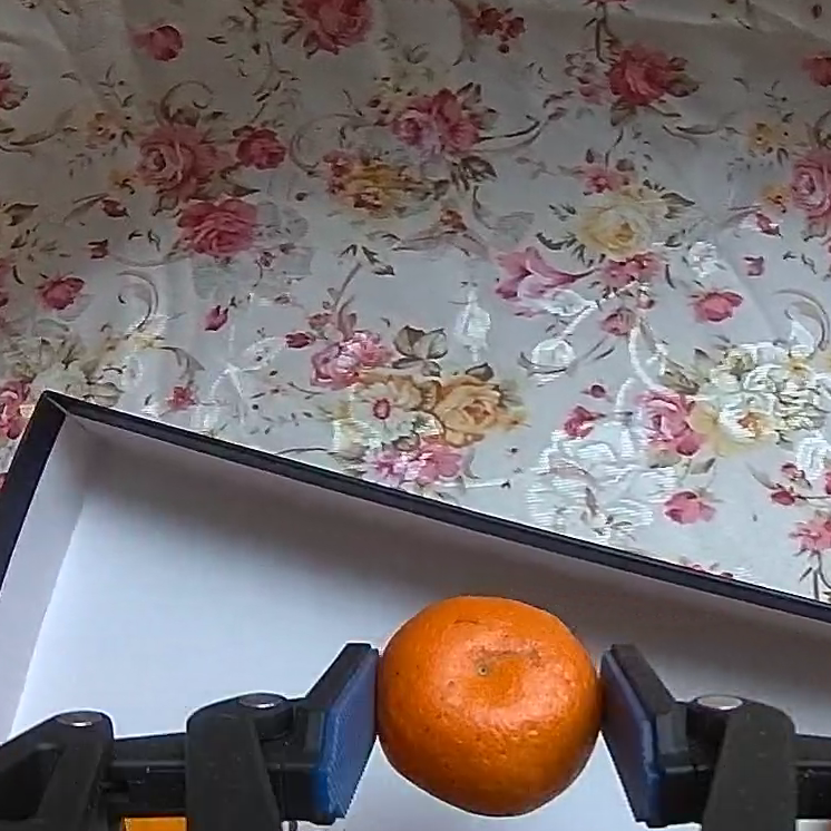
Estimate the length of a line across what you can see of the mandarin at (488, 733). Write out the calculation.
Actual span ≈ 3.7 cm
Edge pixels: (488, 597), (488, 814)
Apparent span = 814 − 597 = 217 px
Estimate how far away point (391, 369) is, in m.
0.271
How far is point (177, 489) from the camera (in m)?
0.248
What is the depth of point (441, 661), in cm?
13.0
